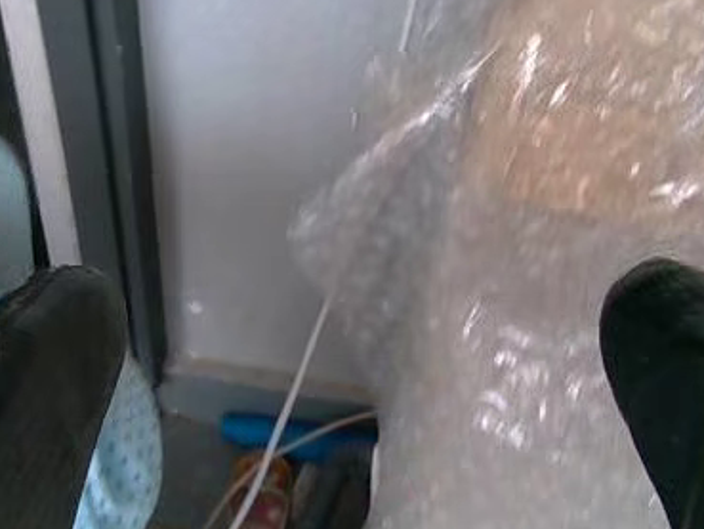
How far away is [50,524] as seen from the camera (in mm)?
78

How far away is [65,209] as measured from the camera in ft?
3.080

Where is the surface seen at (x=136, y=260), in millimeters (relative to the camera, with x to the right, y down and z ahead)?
(-255, -5, 906)

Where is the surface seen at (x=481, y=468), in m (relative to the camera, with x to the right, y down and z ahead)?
(0.037, 0.059, 0.226)

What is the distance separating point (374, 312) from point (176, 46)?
25.39 inches

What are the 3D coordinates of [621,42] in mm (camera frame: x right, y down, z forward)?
(57, -47, 166)

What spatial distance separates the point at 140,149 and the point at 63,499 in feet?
2.676

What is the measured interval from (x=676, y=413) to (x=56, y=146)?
0.916m

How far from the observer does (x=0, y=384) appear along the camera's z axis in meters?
0.067

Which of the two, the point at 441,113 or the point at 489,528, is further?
the point at 489,528

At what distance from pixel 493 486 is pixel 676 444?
0.147m

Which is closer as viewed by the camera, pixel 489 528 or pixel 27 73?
pixel 489 528

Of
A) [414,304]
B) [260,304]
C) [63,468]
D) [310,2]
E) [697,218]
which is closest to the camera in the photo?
[63,468]

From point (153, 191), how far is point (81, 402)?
84.9 cm

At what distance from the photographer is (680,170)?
0.169 m

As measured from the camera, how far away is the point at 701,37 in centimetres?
16.2

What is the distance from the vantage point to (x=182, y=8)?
78.0 cm

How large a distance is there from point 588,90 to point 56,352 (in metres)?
0.130

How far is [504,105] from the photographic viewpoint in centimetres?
17.8

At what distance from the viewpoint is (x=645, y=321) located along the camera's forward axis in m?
0.094

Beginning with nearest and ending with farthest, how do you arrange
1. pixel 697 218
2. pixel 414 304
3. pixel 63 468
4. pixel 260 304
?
pixel 63 468, pixel 697 218, pixel 414 304, pixel 260 304

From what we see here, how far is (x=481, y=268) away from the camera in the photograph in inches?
7.81

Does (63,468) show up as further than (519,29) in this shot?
No
